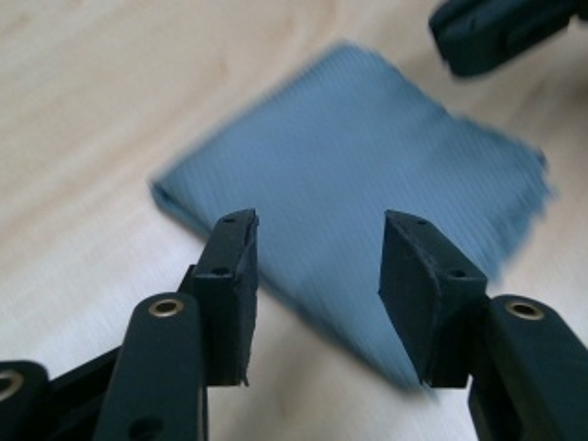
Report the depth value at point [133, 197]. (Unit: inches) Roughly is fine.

6 inches, roughly.

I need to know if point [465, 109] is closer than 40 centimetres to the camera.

Yes.

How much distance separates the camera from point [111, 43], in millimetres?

Around 200 millimetres.

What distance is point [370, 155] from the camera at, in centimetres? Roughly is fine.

Looks like 17 centimetres.

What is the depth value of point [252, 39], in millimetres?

About 210 millimetres from the camera.

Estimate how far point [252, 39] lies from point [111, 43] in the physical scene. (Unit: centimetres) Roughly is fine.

approx 7 centimetres

